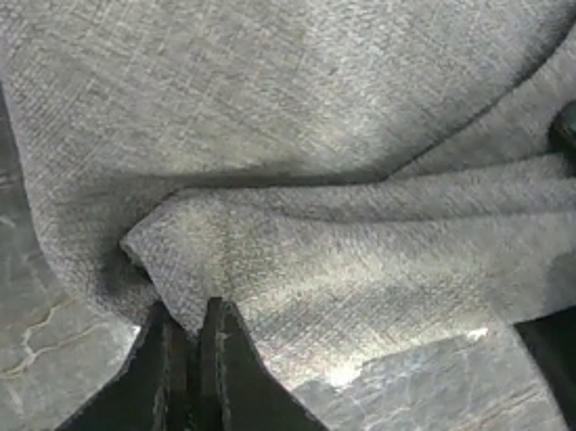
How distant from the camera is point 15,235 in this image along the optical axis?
5.55 inches

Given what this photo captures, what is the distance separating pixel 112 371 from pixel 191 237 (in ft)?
0.147

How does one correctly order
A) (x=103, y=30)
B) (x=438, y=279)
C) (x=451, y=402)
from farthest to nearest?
(x=451, y=402), (x=438, y=279), (x=103, y=30)

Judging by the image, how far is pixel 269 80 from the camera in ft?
0.472

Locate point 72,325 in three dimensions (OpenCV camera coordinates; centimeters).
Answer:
(-4.3, 2.2, 15.9)

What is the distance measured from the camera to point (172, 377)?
0.106m

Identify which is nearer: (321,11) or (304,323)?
(321,11)

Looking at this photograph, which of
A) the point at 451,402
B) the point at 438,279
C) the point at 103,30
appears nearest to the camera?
the point at 103,30

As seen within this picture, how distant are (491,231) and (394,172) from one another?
0.073ft

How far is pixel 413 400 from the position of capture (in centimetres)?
23.6

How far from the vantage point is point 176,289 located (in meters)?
0.144

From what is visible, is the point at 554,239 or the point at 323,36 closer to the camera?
the point at 323,36

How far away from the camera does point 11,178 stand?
134mm

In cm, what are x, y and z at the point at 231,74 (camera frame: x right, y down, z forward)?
(-1.0, -2.4, 14.0)

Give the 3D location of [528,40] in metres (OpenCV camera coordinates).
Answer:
(0.047, -0.035, 0.169)

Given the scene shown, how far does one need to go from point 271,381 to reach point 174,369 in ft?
0.045

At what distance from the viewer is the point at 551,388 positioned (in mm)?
176

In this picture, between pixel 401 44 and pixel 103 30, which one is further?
pixel 401 44

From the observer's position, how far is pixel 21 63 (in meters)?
0.120

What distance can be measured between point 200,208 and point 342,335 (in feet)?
0.143

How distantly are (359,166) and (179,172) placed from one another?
38mm

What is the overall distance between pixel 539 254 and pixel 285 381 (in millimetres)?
59

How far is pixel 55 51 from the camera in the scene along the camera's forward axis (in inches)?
4.81
